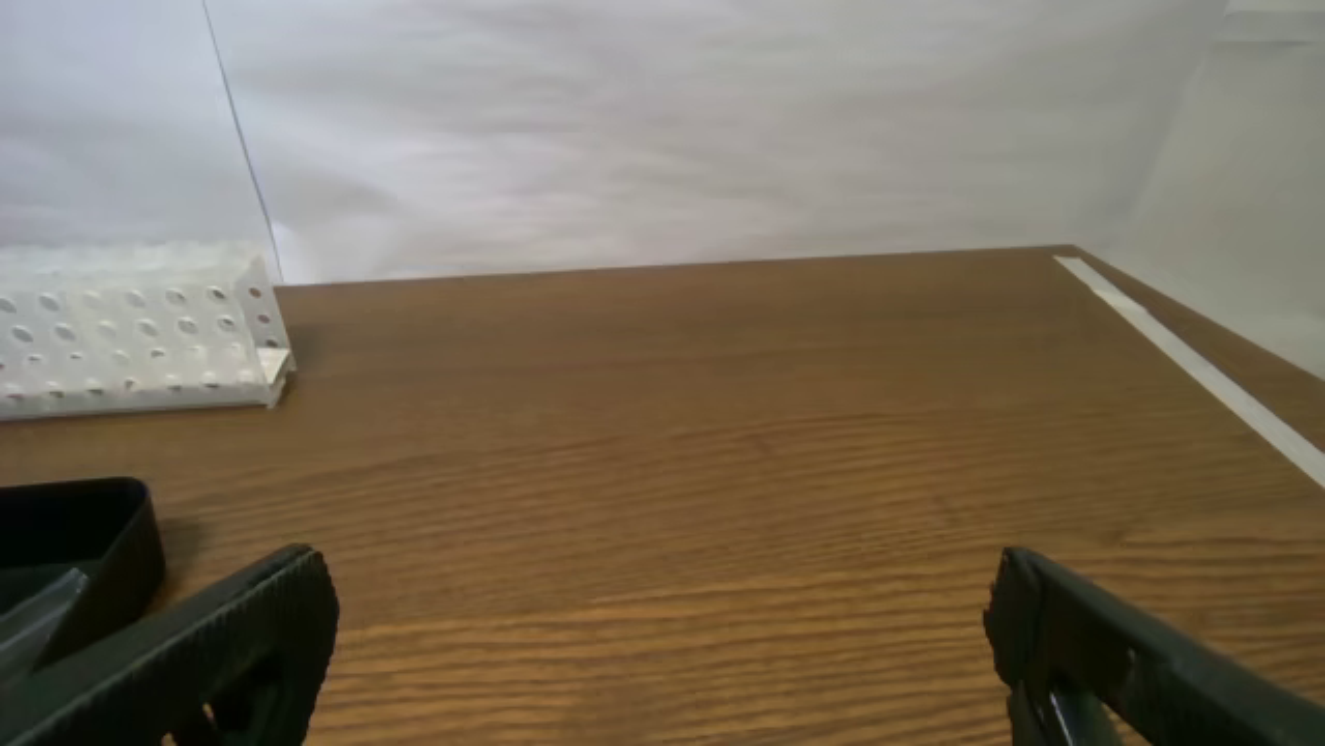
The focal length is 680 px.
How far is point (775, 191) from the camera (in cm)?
62.6
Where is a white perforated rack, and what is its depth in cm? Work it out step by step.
Location: (139, 324)
Edge pixels: (143, 246), (147, 409)
Span in the image = sqrt((147 - 143)^2 + (409 - 246)^2) = 163 px
Real span: about 10.3 cm
Distance = focal length * real span / span in the image = 680 * 10.3 / 163 = 43.0 cm
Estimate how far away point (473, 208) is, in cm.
58.8
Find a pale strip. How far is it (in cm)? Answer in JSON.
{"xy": [1239, 396], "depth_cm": 47.0}
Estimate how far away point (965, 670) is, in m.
0.284
